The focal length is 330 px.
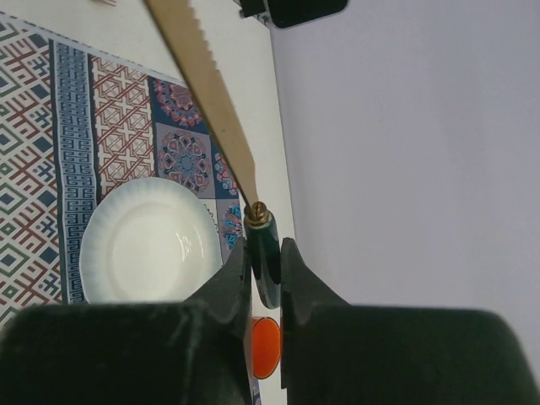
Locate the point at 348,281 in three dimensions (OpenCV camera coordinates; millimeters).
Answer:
(172, 172, 736)

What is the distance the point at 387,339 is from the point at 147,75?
54.4cm

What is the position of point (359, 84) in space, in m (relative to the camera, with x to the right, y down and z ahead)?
(0.197, -0.267, 0.727)

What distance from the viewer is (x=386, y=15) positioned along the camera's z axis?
0.696 meters

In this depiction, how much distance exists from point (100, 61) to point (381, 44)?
0.558m

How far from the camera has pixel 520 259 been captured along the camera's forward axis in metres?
0.560

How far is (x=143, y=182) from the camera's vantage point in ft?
1.365

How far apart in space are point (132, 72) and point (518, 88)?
0.638 m

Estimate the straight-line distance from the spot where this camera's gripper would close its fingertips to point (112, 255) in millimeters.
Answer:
314

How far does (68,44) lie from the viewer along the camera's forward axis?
1.319 ft

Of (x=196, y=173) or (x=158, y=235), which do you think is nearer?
(x=158, y=235)

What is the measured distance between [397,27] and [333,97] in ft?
0.621

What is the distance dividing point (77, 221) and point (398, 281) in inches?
23.13

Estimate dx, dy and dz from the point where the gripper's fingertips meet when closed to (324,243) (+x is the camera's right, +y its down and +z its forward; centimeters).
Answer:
(12.6, 7.3, 62.0)

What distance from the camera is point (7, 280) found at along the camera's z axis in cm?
31.8

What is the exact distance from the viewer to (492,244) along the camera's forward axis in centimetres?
58.3

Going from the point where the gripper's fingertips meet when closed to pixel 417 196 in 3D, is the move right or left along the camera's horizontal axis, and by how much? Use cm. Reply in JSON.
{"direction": "right", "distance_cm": 29.4}

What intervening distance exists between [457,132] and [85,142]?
2.043 ft

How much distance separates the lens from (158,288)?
0.444 meters

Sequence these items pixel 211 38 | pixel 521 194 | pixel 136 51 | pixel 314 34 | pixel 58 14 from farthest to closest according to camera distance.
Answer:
pixel 314 34 → pixel 211 38 → pixel 521 194 → pixel 136 51 → pixel 58 14

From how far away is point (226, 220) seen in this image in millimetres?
588

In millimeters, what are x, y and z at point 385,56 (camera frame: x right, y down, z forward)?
(243, -316, 696)

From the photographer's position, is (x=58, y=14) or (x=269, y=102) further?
(x=269, y=102)

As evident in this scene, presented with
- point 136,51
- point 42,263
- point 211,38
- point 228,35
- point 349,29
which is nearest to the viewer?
point 42,263

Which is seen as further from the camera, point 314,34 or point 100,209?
point 314,34

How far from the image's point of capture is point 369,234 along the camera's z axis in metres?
0.709

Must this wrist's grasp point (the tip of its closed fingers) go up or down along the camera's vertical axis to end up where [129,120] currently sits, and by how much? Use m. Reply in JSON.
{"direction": "up", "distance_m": 0.136}
